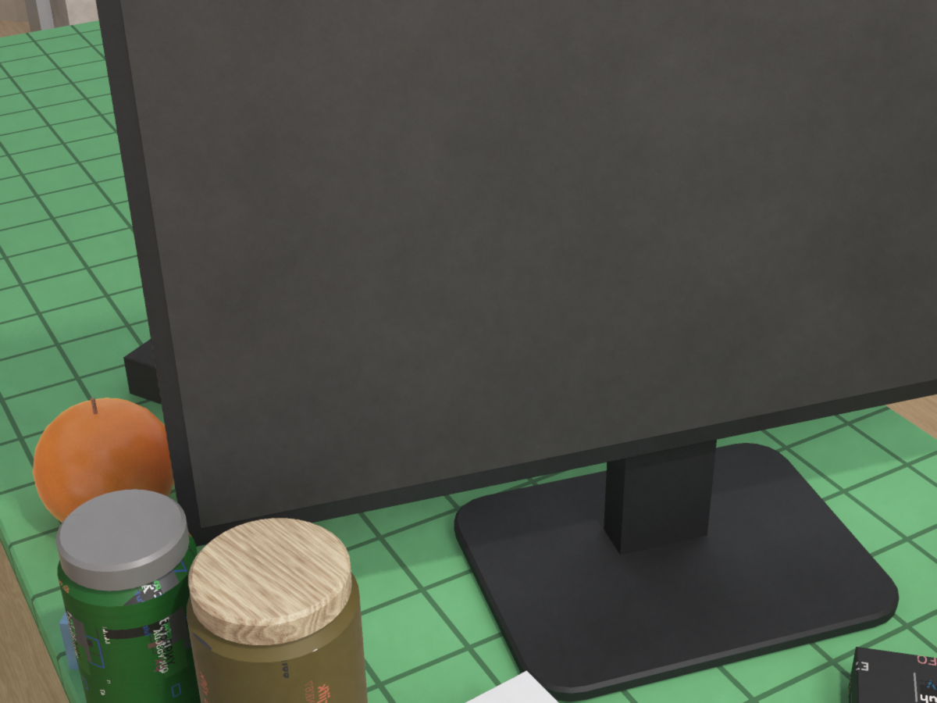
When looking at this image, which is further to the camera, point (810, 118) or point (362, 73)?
point (810, 118)

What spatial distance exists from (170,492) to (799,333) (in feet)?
1.307

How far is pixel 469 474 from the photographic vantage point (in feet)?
2.302

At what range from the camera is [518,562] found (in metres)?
0.774

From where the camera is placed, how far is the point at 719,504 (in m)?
0.816

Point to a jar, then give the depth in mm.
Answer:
(130, 597), 603 mm

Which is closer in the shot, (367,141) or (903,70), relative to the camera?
(367,141)

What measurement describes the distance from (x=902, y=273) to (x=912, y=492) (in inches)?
7.09

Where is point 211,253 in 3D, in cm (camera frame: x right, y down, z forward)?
(-11.3, -4.3, 59.4)

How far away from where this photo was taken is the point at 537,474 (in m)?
0.716

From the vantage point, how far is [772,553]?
777mm

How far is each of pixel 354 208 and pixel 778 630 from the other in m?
0.327

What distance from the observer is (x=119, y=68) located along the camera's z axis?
0.541m

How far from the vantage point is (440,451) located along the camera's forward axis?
2.256ft

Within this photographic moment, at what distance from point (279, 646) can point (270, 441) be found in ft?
0.379

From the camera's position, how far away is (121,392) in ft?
3.113

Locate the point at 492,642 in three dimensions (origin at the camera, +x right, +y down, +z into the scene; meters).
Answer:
(0.013, 0.158, 0.734)

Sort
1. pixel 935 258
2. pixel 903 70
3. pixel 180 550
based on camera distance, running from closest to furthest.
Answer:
pixel 180 550
pixel 903 70
pixel 935 258
